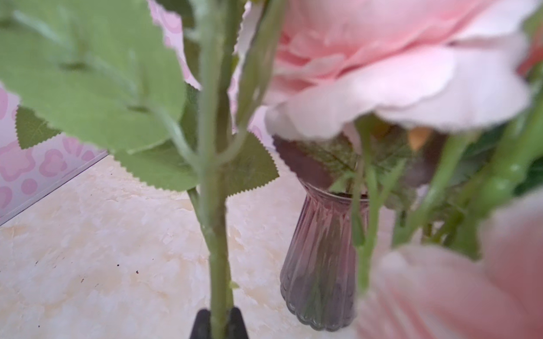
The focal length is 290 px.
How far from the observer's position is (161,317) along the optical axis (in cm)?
37.0

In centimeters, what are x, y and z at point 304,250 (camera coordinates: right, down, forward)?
(3.3, 8.5, 34.0)

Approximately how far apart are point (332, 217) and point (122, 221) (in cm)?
37.9

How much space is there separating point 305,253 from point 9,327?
1.317 feet

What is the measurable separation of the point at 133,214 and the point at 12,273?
7.90 inches

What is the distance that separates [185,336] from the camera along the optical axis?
0.355 meters

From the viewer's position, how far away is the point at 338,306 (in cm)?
34.9

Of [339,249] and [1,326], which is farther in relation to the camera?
[1,326]

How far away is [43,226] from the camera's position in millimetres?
461

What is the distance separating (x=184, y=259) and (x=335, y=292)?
0.225m

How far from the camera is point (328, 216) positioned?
11.39 inches

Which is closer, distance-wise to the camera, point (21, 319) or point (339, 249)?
point (339, 249)

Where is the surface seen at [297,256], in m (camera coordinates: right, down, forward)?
(0.027, 0.096, 0.360)

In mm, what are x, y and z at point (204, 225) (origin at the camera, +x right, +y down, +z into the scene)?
(-18, 14, 75)

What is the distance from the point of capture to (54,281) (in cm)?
39.0

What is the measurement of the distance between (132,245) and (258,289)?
0.701 feet

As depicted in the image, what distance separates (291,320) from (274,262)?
3.22 inches

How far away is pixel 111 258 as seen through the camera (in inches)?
16.80

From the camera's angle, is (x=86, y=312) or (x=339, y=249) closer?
(x=339, y=249)

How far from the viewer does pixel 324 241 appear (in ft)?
1.010

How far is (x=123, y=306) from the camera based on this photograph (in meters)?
0.374
